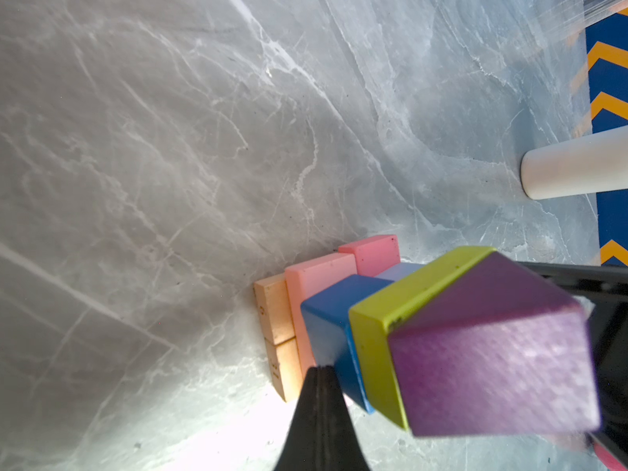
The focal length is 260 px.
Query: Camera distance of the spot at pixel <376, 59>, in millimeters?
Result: Somewhere near 169 millimeters.
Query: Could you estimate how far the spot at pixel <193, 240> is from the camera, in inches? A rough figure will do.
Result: 4 inches.
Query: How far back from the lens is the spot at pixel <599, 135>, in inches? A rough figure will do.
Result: I'd say 9 inches.
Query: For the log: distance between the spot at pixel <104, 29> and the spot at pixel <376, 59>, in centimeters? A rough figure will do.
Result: It comes to 14 centimeters.
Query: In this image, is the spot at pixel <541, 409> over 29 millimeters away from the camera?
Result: Yes.
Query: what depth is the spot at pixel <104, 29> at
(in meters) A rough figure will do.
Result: 0.10 meters.
